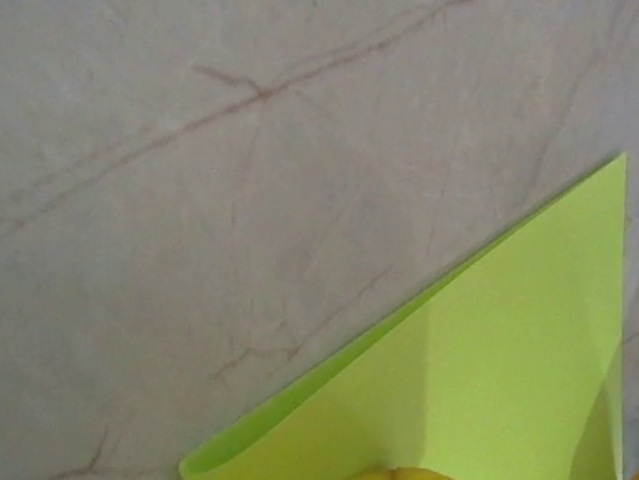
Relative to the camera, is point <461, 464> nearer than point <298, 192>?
No.
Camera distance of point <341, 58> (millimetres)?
71 millimeters.
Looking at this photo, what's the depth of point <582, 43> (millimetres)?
100 millimeters.
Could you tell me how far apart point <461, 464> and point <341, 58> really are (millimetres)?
68 millimeters.
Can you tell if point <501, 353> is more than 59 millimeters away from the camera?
Yes.
